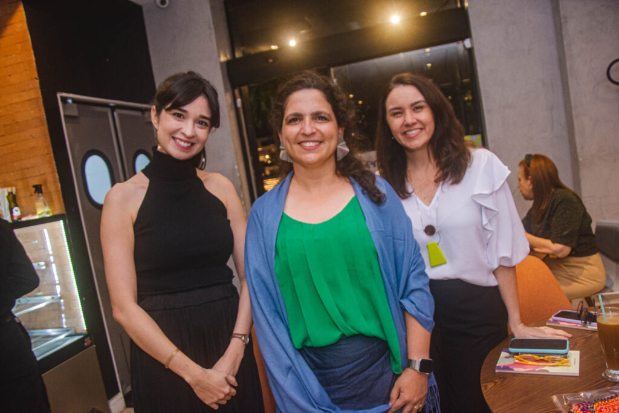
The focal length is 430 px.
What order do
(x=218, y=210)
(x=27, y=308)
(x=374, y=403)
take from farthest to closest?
(x=27, y=308), (x=218, y=210), (x=374, y=403)

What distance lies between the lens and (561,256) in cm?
306

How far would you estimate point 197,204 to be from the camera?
1.58 meters

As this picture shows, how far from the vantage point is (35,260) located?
2822 millimetres

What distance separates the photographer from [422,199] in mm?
1761

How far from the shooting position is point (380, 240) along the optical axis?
1355 millimetres

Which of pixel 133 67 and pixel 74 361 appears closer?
pixel 74 361

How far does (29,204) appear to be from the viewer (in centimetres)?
313

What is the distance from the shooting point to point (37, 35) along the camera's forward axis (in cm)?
314

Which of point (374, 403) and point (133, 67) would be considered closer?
point (374, 403)

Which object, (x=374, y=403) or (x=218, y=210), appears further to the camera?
(x=218, y=210)

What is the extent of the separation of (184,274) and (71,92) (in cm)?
263

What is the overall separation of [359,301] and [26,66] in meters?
3.11

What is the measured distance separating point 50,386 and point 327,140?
249 centimetres

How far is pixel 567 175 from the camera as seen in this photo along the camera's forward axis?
399 cm

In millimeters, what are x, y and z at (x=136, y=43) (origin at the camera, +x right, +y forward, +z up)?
(-1804, 4449, 1700)

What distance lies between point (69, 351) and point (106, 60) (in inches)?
99.9

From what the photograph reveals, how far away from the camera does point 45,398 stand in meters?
2.44

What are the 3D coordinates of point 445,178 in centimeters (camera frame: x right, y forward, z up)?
(55, 173, 12)

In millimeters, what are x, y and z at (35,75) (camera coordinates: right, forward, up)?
(-1966, 3070, 943)

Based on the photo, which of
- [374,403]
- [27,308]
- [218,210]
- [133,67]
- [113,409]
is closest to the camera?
[374,403]

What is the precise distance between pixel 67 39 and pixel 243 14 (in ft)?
6.72

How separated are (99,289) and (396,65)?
11.3 feet
